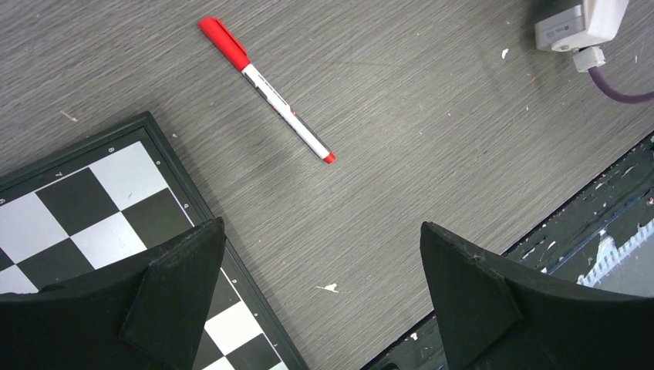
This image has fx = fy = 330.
What's the straight-line gap from fingertip to the red cap at column 210, row 25 in centimetres?
Answer:
17.4
